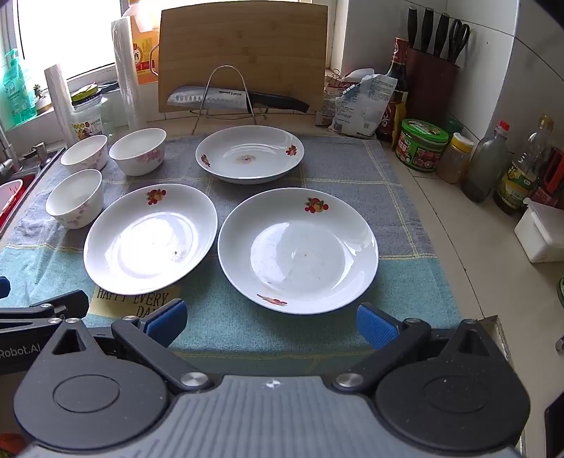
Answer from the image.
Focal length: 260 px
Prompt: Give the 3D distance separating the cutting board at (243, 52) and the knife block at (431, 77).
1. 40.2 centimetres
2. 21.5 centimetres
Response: 1. 40.2 centimetres

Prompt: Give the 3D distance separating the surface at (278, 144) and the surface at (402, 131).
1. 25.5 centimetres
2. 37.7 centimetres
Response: 1. 25.5 centimetres

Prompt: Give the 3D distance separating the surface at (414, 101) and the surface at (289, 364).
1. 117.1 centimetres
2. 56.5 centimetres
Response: 2. 56.5 centimetres

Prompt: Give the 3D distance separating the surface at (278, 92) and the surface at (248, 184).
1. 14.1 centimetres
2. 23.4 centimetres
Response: 2. 23.4 centimetres

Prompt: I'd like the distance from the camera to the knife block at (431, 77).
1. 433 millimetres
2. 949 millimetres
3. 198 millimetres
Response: 1. 433 millimetres

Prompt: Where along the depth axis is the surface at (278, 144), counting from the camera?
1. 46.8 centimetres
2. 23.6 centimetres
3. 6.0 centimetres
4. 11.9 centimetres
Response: 1. 46.8 centimetres

